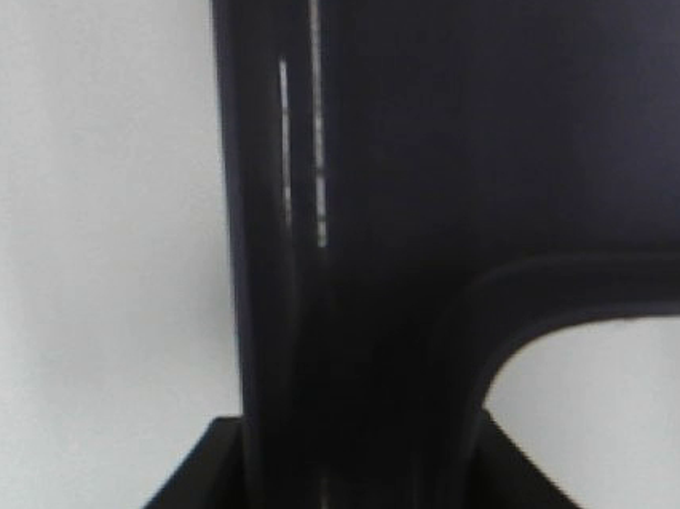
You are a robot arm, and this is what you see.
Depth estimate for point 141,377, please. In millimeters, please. Approximately 175 mm
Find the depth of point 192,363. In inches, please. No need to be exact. Approximately 7 in
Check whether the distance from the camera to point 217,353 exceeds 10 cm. Yes
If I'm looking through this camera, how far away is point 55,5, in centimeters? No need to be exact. Approximately 16 cm
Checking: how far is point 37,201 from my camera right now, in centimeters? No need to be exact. Approximately 17 cm
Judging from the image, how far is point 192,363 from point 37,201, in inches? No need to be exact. Approximately 2 in
